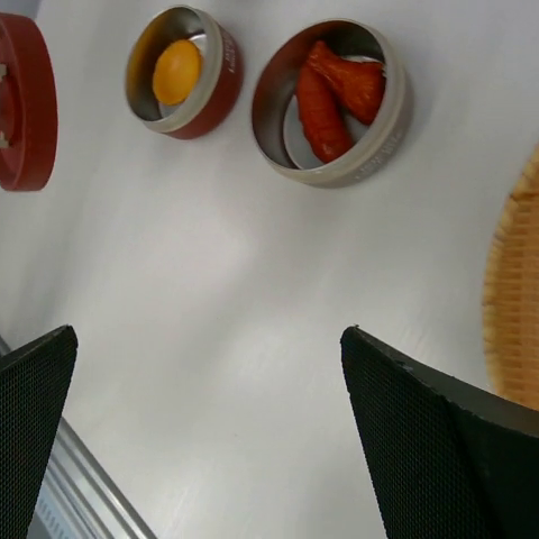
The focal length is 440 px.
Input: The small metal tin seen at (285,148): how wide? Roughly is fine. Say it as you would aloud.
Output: eleven centimetres
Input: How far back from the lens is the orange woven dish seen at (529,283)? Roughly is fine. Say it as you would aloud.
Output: twenty-six centimetres
